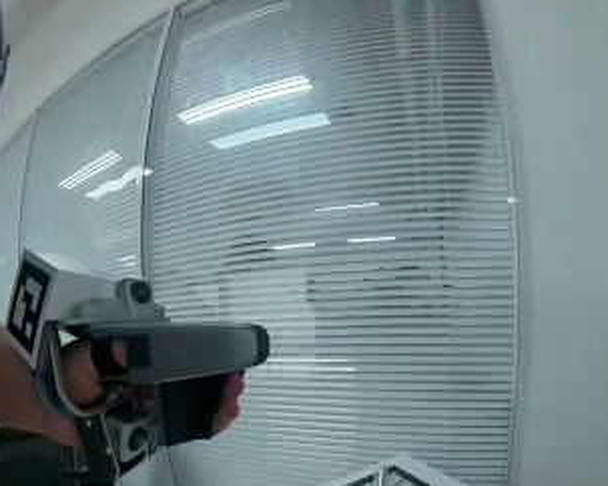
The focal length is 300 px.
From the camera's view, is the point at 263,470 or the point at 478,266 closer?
the point at 478,266

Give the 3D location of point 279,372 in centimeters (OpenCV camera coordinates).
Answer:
(-7.9, 35.6, 81.2)

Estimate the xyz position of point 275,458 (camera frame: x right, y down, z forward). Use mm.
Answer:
(-118, 638, 780)

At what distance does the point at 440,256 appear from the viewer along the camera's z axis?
2.291 ft

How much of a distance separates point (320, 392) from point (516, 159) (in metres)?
0.801

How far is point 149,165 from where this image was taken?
3.566ft

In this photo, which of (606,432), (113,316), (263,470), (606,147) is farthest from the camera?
(263,470)

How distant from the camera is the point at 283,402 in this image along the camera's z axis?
2.611ft

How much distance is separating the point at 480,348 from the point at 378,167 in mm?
529

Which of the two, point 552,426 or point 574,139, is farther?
point 574,139

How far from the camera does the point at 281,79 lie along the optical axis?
3.106ft

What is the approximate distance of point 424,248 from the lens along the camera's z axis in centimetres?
71.7

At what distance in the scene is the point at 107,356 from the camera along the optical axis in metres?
0.161

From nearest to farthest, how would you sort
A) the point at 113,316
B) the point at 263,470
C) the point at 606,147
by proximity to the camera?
the point at 113,316, the point at 606,147, the point at 263,470

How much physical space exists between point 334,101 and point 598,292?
84.0 centimetres

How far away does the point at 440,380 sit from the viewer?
647 mm

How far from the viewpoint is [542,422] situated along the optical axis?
1.658ft

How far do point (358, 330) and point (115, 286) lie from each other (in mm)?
622

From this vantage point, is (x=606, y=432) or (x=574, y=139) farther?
(x=574, y=139)

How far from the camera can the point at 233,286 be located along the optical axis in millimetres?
900

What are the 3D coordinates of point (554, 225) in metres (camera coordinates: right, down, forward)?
(0.575, -0.081, 0.583)

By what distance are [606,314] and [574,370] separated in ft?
0.521

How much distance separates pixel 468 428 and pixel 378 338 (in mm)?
347
